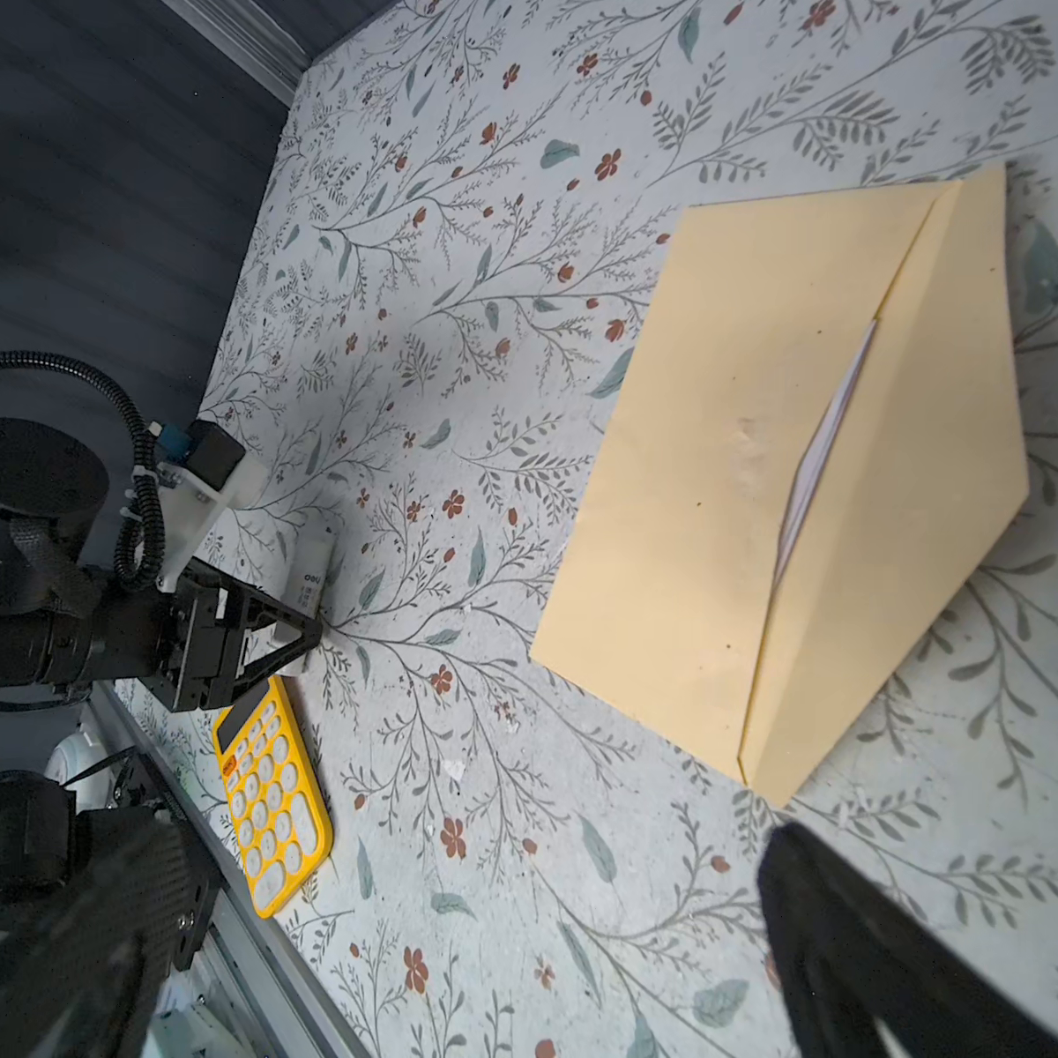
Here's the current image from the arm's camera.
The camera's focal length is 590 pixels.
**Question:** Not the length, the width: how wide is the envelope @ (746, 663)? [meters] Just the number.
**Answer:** 0.157

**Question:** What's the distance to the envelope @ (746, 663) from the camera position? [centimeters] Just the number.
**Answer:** 22.3

